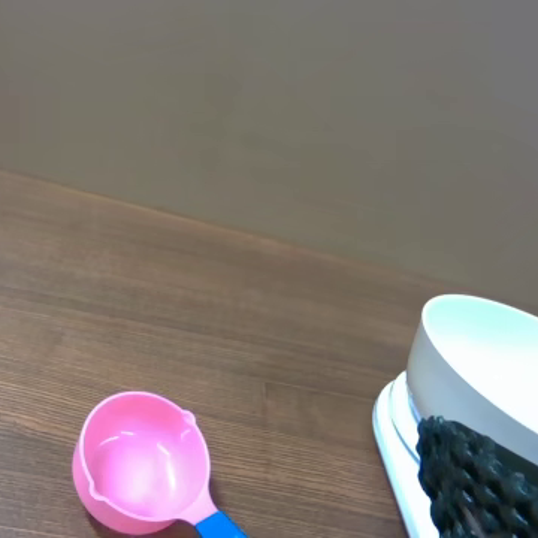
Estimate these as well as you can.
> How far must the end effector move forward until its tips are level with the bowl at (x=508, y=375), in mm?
225 millimeters
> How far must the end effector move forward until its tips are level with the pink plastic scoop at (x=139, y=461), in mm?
133 millimeters
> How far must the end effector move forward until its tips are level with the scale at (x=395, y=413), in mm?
192 millimeters
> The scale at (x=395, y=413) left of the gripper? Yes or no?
no
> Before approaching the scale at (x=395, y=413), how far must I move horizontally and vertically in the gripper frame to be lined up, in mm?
right 134 millimeters, down 169 millimeters
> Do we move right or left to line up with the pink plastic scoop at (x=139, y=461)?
left
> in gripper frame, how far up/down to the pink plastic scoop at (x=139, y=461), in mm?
down 152 millimeters
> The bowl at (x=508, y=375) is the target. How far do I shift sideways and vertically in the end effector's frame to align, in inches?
right 9.1 inches, down 6.4 inches
